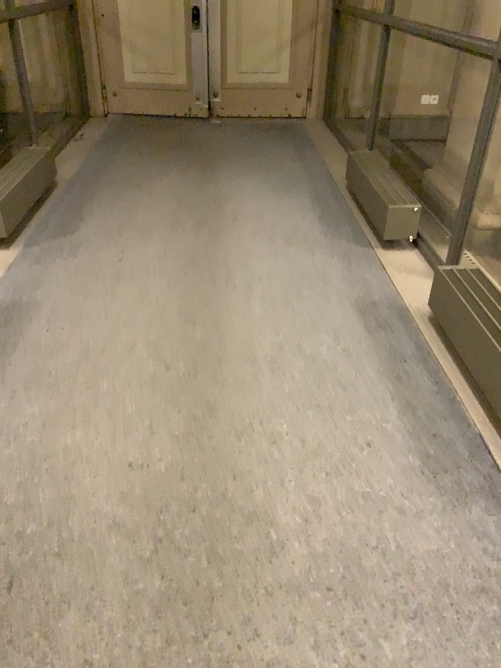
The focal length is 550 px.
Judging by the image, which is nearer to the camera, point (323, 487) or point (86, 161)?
point (323, 487)

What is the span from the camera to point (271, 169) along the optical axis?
15.5 feet

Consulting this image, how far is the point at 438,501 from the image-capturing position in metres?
1.76

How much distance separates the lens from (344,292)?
115 inches

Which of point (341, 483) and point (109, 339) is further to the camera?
point (109, 339)

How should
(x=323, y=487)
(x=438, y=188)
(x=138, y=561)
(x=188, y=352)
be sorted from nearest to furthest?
(x=138, y=561) → (x=323, y=487) → (x=188, y=352) → (x=438, y=188)

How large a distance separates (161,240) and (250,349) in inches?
51.0

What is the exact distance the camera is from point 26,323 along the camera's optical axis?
261cm

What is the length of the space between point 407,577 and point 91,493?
0.98 metres

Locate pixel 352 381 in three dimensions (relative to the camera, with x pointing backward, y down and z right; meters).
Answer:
(-2.28, 0.22, 0.42)

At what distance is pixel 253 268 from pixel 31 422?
5.03 feet

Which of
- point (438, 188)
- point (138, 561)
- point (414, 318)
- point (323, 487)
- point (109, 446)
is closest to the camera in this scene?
point (138, 561)

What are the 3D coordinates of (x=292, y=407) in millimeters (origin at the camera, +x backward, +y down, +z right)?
(-2133, 310, 165)

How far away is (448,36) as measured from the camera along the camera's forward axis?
3004mm

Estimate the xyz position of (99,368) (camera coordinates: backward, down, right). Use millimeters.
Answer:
(-2312, 172, -629)

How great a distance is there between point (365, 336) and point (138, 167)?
291 cm

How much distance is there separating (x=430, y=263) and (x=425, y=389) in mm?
1209

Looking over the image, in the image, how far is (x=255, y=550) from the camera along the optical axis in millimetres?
1600

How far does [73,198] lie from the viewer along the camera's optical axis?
399cm

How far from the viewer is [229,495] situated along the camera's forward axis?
5.80ft

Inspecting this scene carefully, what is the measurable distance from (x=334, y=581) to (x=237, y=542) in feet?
0.96

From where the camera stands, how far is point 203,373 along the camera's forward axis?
2295 mm
